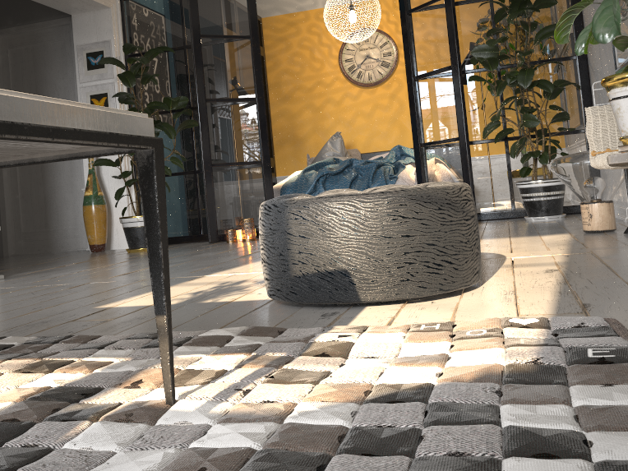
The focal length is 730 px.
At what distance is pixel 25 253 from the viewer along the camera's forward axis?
7252mm

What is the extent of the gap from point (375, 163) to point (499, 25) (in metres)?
1.65

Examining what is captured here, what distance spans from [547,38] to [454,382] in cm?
466

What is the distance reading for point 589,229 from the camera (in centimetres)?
395

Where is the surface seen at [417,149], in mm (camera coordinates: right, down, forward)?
(852, -715, 6015)

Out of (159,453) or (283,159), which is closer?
(159,453)

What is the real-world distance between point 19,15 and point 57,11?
0.45 m

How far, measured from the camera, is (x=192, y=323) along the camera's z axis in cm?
216

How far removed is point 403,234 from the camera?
2.14m

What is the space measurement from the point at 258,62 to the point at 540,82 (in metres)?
2.39

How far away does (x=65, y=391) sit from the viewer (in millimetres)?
1376

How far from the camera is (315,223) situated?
2.18m

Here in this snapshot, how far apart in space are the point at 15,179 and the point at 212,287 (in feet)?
16.6

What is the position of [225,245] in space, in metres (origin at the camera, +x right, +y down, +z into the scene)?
(-0.70, 0.08, 5.79)

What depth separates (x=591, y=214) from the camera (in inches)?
155

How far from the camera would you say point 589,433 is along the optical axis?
0.97m

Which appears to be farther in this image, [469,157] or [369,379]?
[469,157]

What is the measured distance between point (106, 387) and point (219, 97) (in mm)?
4929

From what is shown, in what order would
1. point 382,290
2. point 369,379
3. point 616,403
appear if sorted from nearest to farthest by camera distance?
point 616,403
point 369,379
point 382,290

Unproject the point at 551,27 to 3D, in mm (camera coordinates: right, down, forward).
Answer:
(1669, -1462, 5075)

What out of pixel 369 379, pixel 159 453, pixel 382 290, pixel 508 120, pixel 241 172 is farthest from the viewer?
pixel 241 172

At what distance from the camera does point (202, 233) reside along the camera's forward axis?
657cm

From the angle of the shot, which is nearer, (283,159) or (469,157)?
(469,157)
